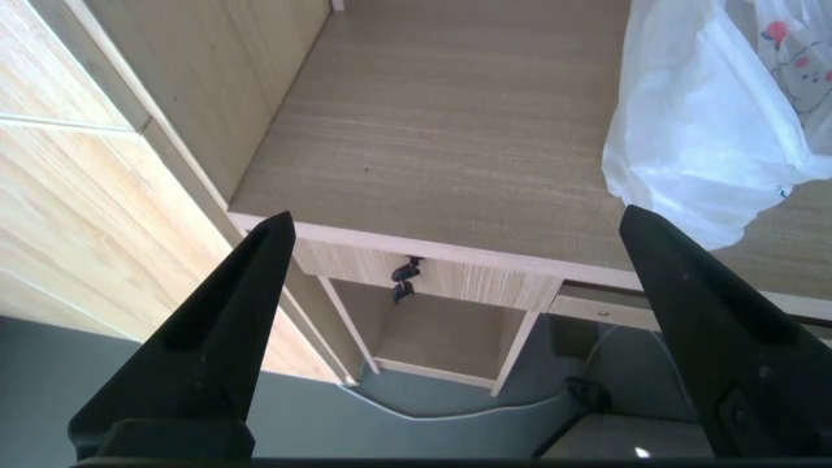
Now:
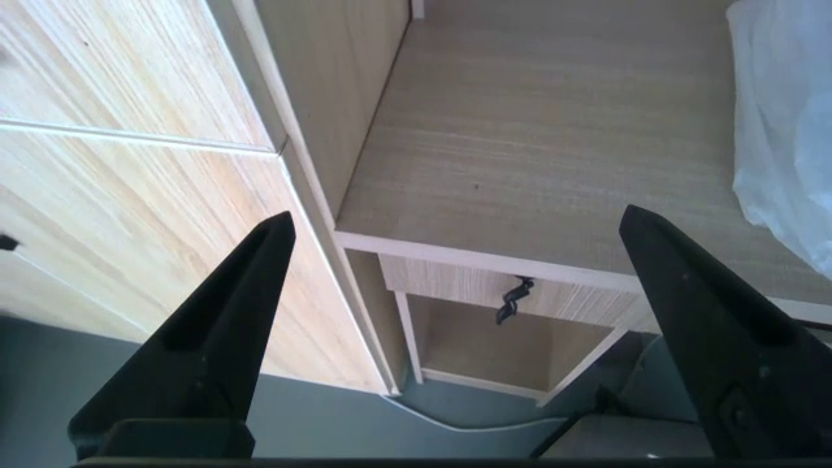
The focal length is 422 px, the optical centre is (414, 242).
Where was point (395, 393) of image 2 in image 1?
[351, 382]
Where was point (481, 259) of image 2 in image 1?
[363, 237]
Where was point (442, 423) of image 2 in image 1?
[397, 412]
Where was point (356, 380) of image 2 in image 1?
[306, 368]
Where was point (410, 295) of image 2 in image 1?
[333, 280]
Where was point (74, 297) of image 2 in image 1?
[20, 285]
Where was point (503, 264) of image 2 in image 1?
[385, 242]
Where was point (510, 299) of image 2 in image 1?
[398, 278]
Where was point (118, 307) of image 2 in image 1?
[64, 295]
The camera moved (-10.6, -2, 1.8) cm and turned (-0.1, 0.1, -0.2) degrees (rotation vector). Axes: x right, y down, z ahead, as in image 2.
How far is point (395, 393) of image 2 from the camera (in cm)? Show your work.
Match in image 1: (351, 382)
Lens distortion: small
Without the rotation = (351, 382) rotated by (0.1, -0.1, 0.2) degrees = (350, 381)
Disparity in x = 350 - 395 = -45 px
Pixels from centre = 350 - 414 = -64 px
Depth = (focal length * move right - pixels from centre * move ahead) / disparity = (422 * (-10.6) - (-64) * 1.8) / (-45) = (-4473.2 - (-115.2)) / (-45) = -4358 / (-45) = 96.8 cm
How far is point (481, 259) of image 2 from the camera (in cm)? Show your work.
Match in image 1: (363, 237)
Lens distortion: small
Without the rotation = (363, 237) rotated by (0.1, -0.1, 0.2) degrees = (362, 236)
Disparity in x = 362 - 481 = -119 px
Pixels from centre = 362 - 414 = -52 px
Depth = (focal length * move right - pixels from centre * move ahead) / disparity = (422 * (-10.6) - (-52) * 1.8) / (-119) = (-4473.2 - (-93.6)) / (-119) = -4379.6 / (-119) = 36.8 cm
